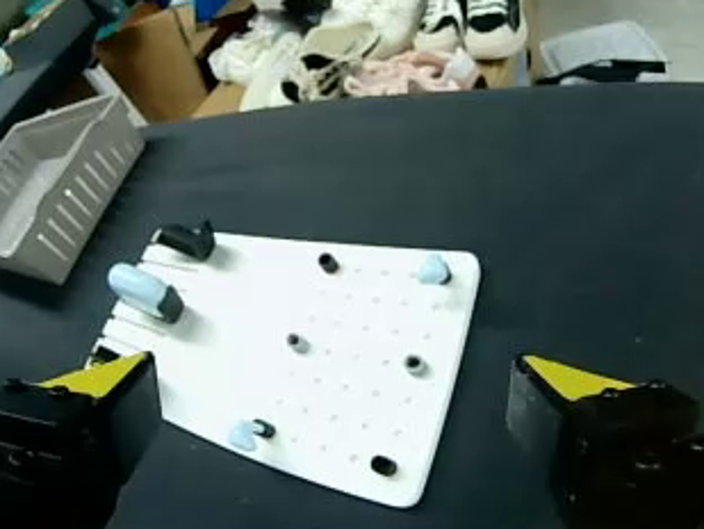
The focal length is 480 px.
If I'm looking through this camera, how far away is the case near 146,293?
a. 12.8 inches b. 20.0 inches
Answer:
a.
If I'm looking through this camera, how far away is point 292,210?
a. 15.5 inches b. 3.3 inches c. 33.5 inches d. 7.2 inches
Answer:
a.
If I'm looking through this camera, how far away is point 402,511?
a. 15.7 inches b. 26.4 inches c. 5.6 inches d. 9.4 inches
Answer:
d.
If I'm looking through this camera, how far away is point 251,197?
a. 32.6 inches b. 45.7 inches c. 23.3 inches d. 16.6 inches
Answer:
d.
If I'm looking through this camera, how far away is point 468,324?
a. 5.3 inches b. 11.1 inches
Answer:
b.
If I'm looking through this camera, how far away is point 292,384?
a. 7.0 inches b. 11.7 inches c. 19.5 inches d. 32.7 inches
Answer:
b.
